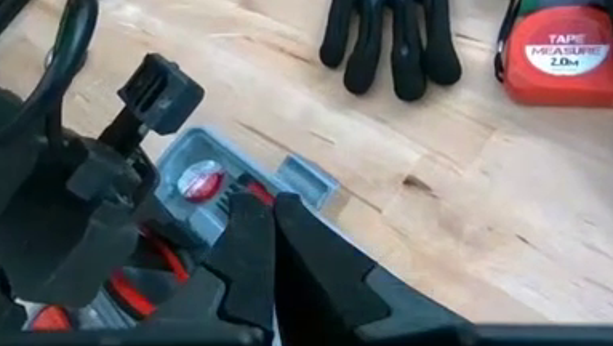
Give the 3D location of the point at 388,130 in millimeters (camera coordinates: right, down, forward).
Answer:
(51, -28, 347)

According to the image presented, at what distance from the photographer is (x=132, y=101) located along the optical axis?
0.263 m

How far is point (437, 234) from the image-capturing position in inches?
12.34

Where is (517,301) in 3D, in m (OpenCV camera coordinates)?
(0.106, 0.065, 0.289)

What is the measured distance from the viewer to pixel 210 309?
0.061m

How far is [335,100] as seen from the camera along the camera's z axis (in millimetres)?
368

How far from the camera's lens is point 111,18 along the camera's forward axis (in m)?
0.480

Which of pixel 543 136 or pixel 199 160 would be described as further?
pixel 199 160

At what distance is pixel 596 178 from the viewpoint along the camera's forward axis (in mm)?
300

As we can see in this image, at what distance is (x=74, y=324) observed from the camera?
338 mm

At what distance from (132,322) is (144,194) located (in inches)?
4.15

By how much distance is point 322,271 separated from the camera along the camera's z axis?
7.4 centimetres

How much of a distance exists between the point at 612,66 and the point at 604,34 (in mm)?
20

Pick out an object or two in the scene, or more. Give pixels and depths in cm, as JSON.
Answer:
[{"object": "red tape measure", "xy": [560, 55], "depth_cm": 31.1}]

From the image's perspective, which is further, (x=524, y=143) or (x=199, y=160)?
(x=199, y=160)

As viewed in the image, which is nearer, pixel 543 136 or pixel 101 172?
pixel 101 172

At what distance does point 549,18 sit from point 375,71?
0.341ft

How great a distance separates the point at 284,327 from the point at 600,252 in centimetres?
24.7
